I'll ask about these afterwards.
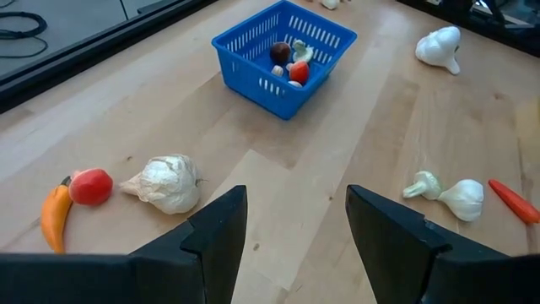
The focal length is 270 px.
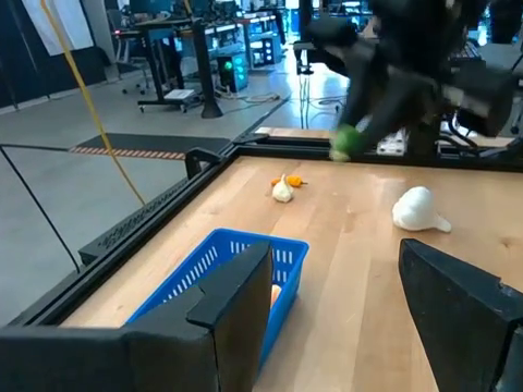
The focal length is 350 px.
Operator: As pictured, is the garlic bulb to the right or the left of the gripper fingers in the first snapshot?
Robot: left
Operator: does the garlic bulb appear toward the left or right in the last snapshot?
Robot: right
